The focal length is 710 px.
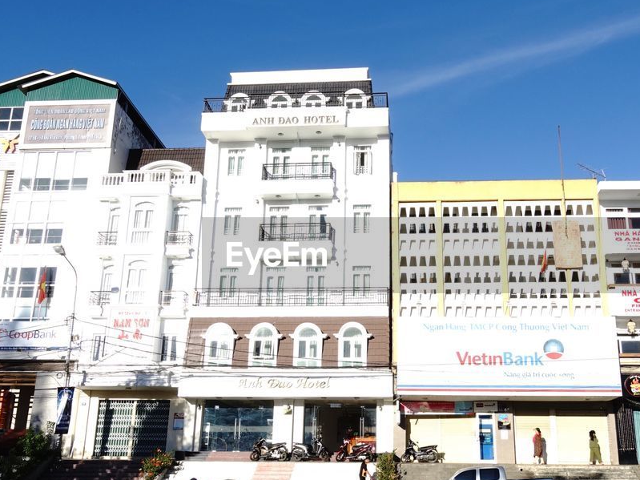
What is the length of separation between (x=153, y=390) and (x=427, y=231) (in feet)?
49.8

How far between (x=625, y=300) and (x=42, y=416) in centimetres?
2789

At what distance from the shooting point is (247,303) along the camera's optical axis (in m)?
34.5

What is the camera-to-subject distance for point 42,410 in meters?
33.8

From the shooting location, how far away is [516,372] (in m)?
30.7

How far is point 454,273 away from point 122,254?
54.0ft

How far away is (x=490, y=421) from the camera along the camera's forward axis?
3160 centimetres

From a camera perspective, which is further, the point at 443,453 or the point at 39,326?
the point at 39,326

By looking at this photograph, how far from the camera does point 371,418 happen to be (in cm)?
3204

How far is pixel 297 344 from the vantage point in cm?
3300

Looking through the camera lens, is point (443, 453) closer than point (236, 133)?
Yes

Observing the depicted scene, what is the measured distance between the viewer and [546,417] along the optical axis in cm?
3148

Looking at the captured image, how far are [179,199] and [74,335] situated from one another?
8482mm

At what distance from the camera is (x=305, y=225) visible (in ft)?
118

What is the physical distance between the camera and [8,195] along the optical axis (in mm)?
39636

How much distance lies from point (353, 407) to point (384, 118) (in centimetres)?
1458

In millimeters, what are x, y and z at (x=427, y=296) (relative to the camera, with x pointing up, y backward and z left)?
(-2691, -33544, -5155)

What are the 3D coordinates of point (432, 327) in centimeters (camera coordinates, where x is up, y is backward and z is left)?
(-399, -3189, -516)

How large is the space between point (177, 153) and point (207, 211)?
18.3 ft

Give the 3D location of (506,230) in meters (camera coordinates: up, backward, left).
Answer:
(0.47, -34.31, -9.19)
